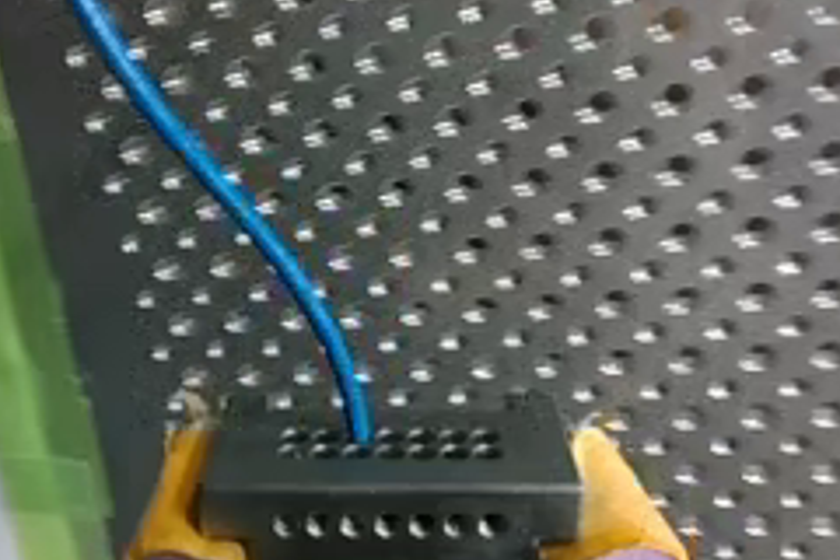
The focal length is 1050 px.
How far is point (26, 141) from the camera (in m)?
0.334
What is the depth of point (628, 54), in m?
0.285
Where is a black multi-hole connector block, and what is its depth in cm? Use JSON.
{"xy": [442, 498], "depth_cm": 11.2}
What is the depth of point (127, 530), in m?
0.398
